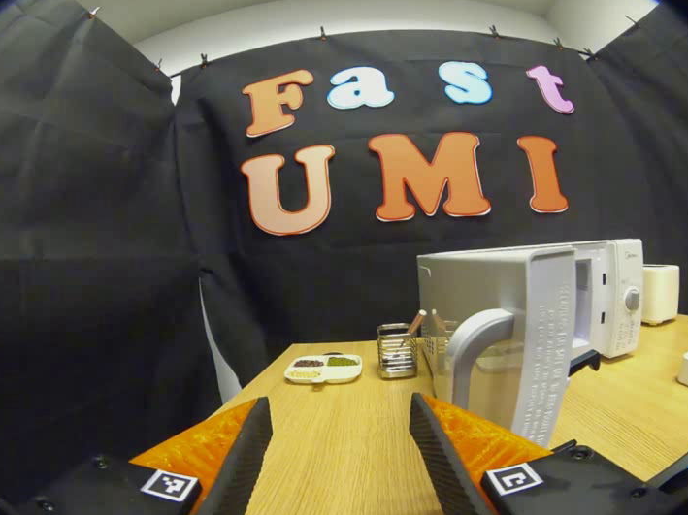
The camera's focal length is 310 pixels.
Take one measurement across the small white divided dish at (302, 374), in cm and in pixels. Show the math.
Real size ≈ 16.1 cm
Edges: (284, 370), (361, 367)
Size in the image = √((361 - 284)² + (370 - 367)²) = 77 px
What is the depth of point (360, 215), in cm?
93.2
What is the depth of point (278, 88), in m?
0.982
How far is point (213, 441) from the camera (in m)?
0.095
